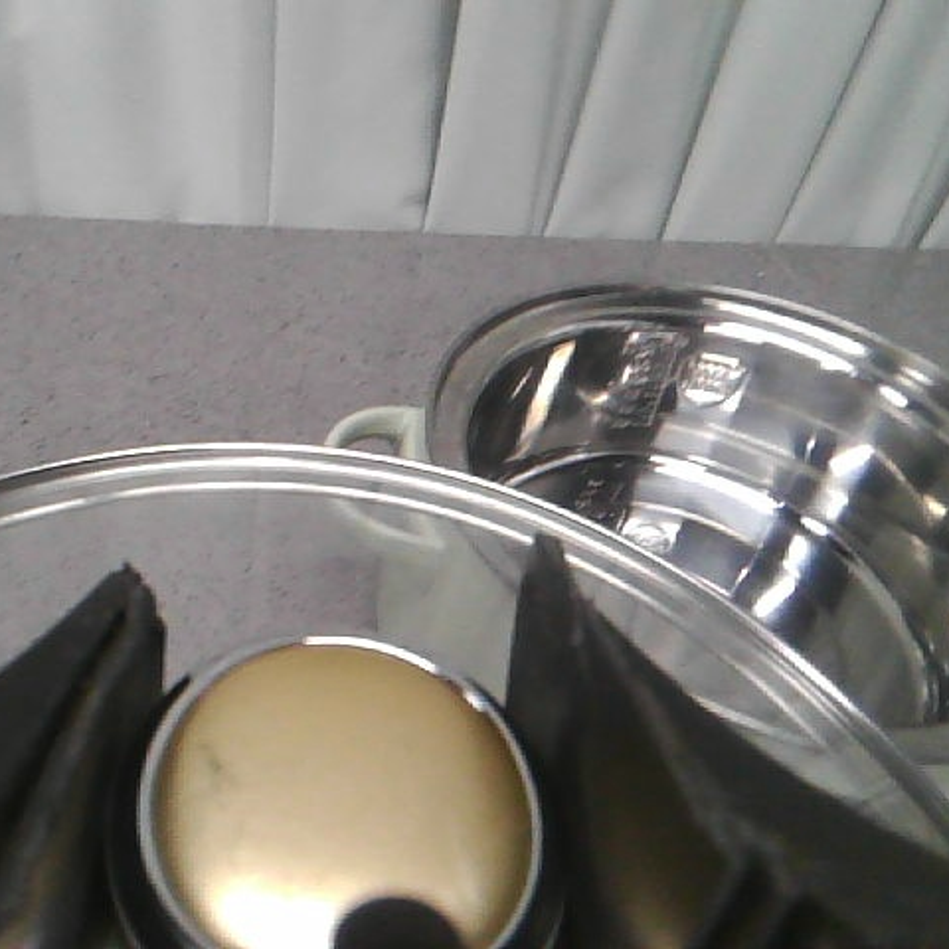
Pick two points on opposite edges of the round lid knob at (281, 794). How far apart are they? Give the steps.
Actual size ≈ 3.9 cm
Endpoints: (143, 794), (534, 794)
Size in the image = 534 − 143 = 391 px
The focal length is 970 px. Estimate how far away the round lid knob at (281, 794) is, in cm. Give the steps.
Distance from the camera = focal length × actual size / size in the image = 970 × 3.9 / 391 = 9.7 cm
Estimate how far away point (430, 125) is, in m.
0.669
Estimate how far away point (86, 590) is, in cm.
40.7
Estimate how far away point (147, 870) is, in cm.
8.8
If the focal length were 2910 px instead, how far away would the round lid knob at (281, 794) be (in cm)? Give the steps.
Distance from the camera = focal length × actual size / size in the image = 2910 × 3.9 / 391 = 29.0 cm
